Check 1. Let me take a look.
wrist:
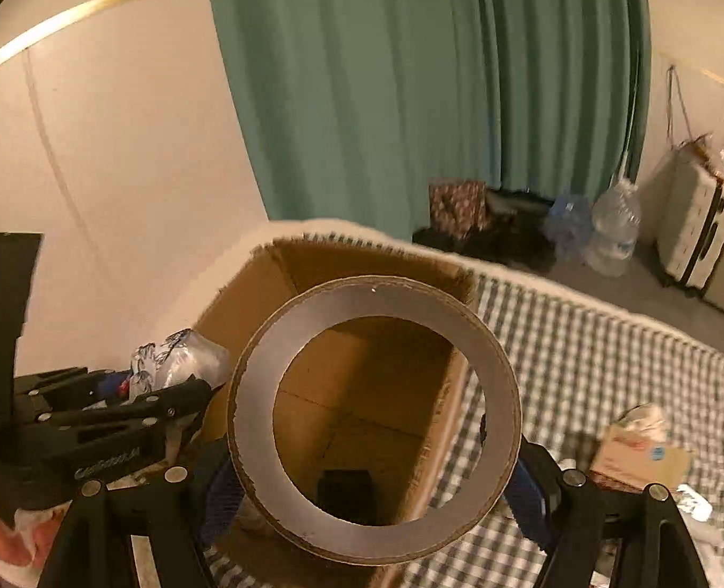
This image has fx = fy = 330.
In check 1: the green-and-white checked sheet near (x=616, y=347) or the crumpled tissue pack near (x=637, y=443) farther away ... the green-and-white checked sheet
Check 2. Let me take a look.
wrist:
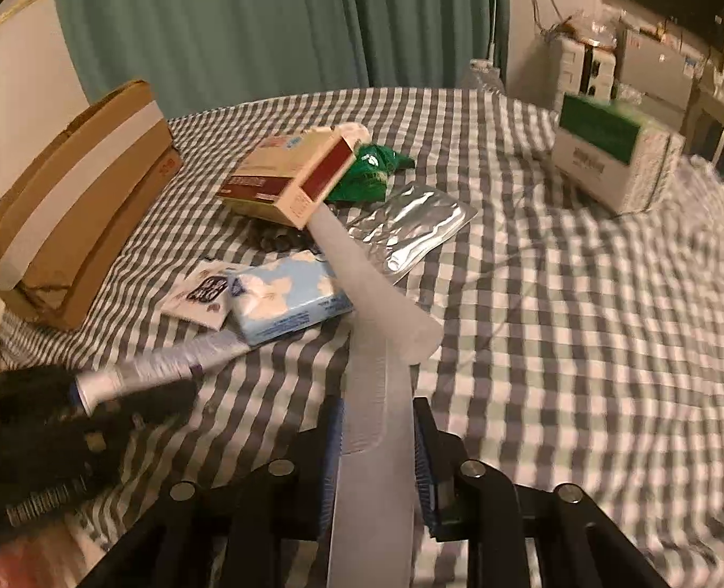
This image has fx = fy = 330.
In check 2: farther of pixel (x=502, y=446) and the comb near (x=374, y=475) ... pixel (x=502, y=446)
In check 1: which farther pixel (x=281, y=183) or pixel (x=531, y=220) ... pixel (x=531, y=220)
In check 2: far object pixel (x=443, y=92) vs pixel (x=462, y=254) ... pixel (x=443, y=92)
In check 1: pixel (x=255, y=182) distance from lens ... 0.58 m
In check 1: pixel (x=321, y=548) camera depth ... 0.07 m
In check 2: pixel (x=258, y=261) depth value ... 0.23 m
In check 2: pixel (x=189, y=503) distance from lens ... 0.06 m
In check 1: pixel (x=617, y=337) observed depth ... 0.32 m
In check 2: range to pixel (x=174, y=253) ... 0.27 m
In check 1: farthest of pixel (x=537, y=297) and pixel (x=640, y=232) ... pixel (x=640, y=232)
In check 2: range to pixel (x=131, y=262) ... 0.27 m
